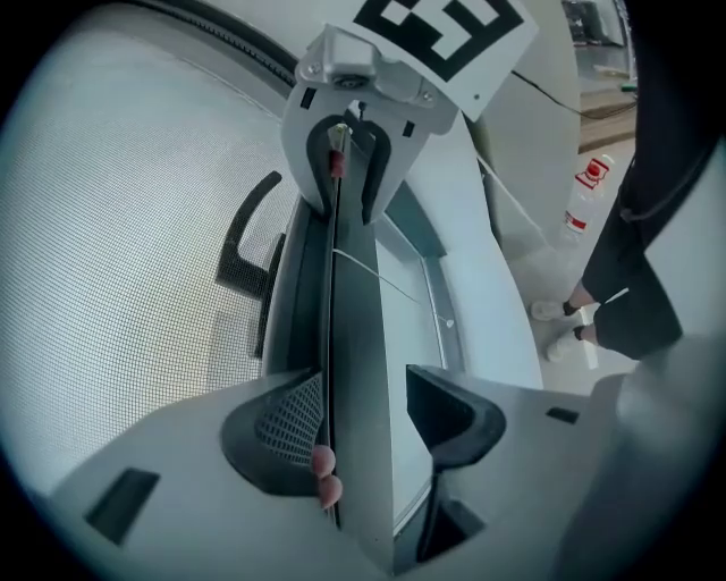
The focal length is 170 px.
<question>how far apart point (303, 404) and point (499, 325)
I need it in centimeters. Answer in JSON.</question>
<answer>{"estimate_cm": 79.8}</answer>
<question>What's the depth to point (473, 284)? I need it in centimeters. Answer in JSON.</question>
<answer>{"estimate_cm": 69.9}</answer>
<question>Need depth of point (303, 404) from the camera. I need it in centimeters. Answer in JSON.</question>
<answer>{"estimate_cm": 6.7}</answer>
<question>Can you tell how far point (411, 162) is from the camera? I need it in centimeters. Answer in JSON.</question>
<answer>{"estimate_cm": 10.9}</answer>
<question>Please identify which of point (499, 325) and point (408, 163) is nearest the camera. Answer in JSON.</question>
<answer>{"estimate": "point (408, 163)"}</answer>
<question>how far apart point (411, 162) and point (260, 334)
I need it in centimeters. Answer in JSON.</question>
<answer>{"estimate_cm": 17.0}</answer>
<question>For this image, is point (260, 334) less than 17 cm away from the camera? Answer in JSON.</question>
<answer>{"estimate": true}</answer>
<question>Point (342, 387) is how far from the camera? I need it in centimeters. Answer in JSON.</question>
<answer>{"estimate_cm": 10.6}</answer>
